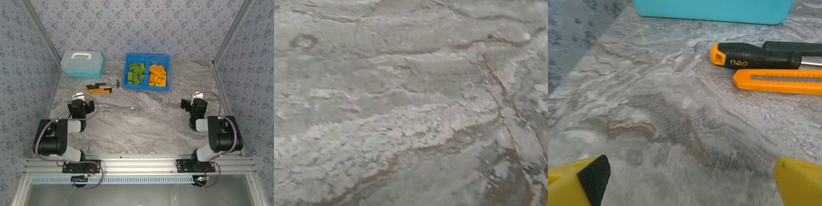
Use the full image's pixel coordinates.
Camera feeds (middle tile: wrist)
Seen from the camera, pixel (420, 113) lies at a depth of 176 mm.
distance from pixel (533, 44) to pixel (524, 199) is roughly 92 mm
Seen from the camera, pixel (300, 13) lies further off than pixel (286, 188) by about 58 mm.
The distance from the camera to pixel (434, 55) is 198 mm.
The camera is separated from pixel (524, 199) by 155 mm.
